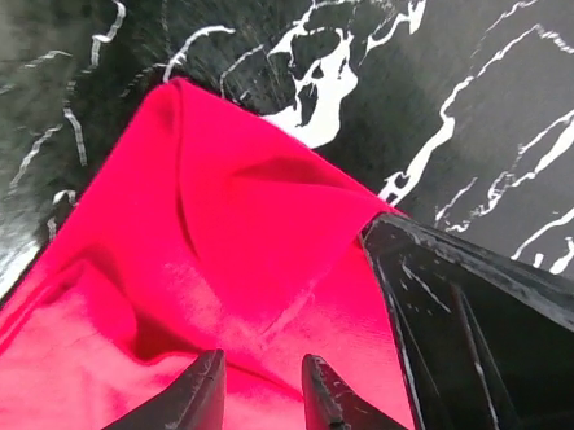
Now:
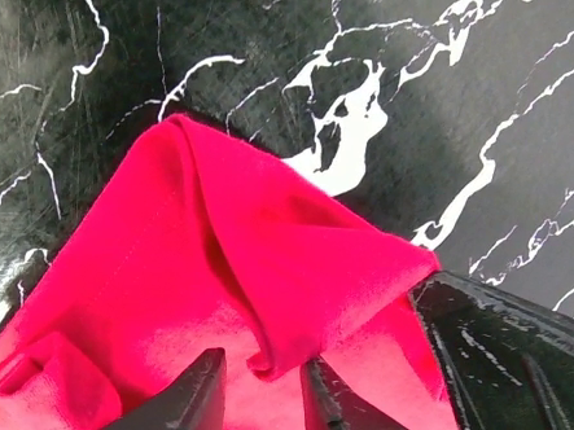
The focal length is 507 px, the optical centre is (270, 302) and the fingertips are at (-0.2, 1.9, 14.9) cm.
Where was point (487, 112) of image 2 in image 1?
[445, 74]
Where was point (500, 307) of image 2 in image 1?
[432, 242]
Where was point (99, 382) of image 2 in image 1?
[118, 302]
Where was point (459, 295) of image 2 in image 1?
[399, 233]
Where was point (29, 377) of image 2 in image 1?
[64, 292]
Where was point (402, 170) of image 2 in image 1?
[372, 125]
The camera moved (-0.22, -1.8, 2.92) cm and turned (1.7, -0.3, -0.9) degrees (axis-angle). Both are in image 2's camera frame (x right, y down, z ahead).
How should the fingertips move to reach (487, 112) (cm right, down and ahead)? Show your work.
Same point in image 1: (445, 74)
Lens distortion: small
With the camera's turn undone = (445, 74) rotated by (-1.7, 0.3, 0.9) degrees = (449, 94)
Parallax in x = 449 - 487 = -38 px
Pixels from centre = 449 - 270 = 179 px
Depth = (focal length · move right - pixels from centre · move ahead) / parallax = (507 · (-0.22) - 179 · 2.92) / (-38) = (-111.54 - 522.68) / (-38) = -634.22 / (-38) = 16.7 cm
Right of the camera ≈ 7.3 cm
Down from the camera ≈ -6.4 cm
From the fingertips = (right, down, depth) - fingertips = (7.3, -6.4, 16.7) - (-0.2, 1.9, 14.9) = (7.5, -8.3, 1.8) cm
Between the fingers? no
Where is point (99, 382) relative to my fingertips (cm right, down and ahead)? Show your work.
Same point in image 1: (118, 302)
Lens distortion: small
With the camera's turn undone = (118, 302) rotated by (-1.7, 0.3, 0.9) degrees = (121, 315)
Parallax in y = 315 - 382 = -67 px
Pixels from centre = 315 - 302 = 13 px
Depth = (focal length · move down - pixels from centre · move ahead) / parallax = (507 · (-1.8) - 13 · 2.92) / (-67) = (-912.6 - 37.96) / (-67) = -950.56 / (-67) = 14.2 cm
Right of the camera = (x - centre x) · depth / focal length = (99 - 270) · 14.2 / 507 = -4.8 cm
Down from the camera = (y - centre y) · depth / focal length = (382 - 302) · 14.2 / 507 = 2.2 cm
From the fingertips = (right, down, depth) - fingertips = (-4.8, 2.2, 14.2) - (-0.2, 1.9, 14.9) = (-4.6, 0.3, -0.7) cm
Between the fingers? maybe
